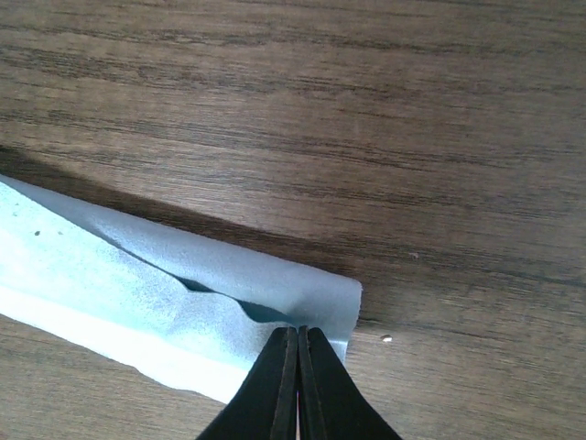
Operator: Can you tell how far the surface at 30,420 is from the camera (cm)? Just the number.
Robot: 14.3
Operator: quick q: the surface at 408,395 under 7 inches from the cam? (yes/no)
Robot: yes
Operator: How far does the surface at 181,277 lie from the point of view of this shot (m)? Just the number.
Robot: 0.094
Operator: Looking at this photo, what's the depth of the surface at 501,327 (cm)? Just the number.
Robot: 9.6
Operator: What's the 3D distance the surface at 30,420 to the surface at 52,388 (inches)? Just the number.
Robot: 1.0
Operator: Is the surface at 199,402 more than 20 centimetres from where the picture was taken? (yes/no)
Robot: no
